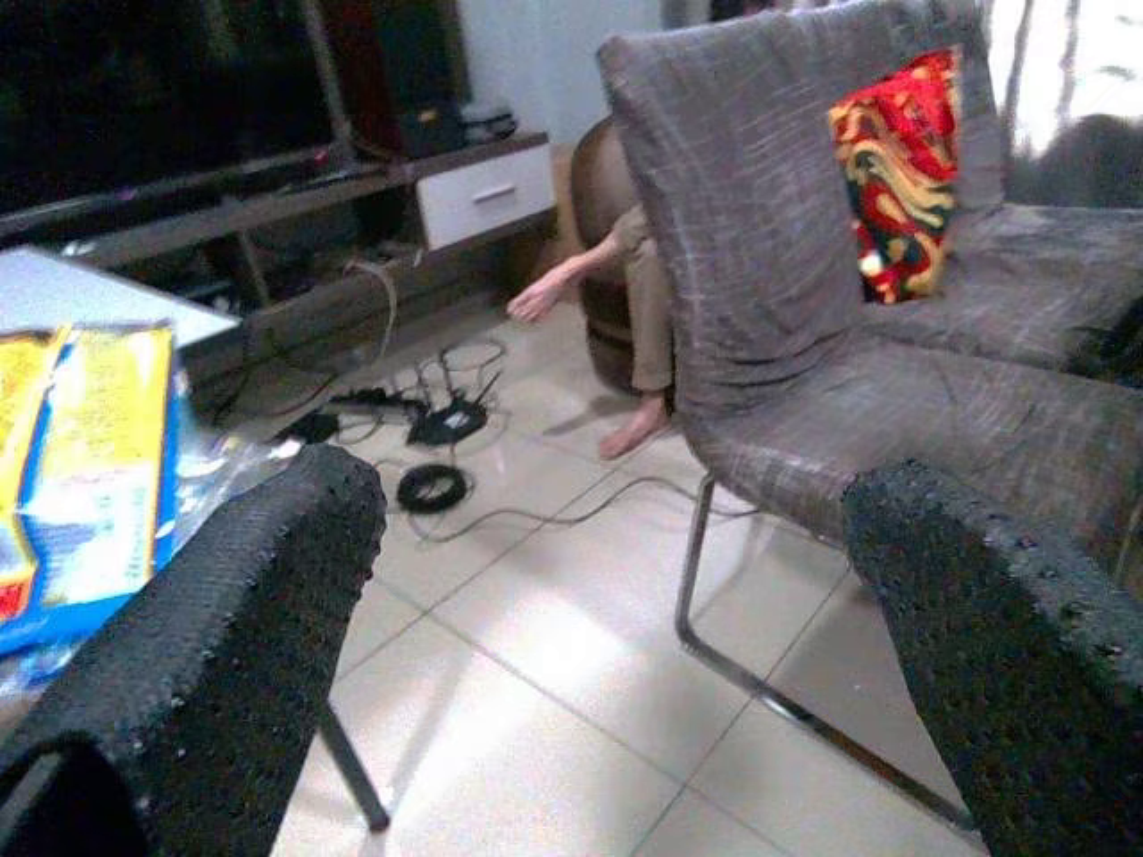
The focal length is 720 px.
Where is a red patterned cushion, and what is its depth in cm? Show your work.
Pixel: (897, 170)
Edge pixels: (893, 74), (893, 302)
Span in the image = 302 - 74 = 228 px
True span ~ 34.9 cm
Distance from the camera = focal length * true span / span in the image = 720 * 34.9 / 228 = 110.2 cm
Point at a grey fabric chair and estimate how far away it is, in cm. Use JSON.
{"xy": [804, 266], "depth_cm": 95.4}
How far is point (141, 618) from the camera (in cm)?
6.4
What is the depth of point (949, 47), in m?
1.301
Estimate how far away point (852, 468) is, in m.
0.779
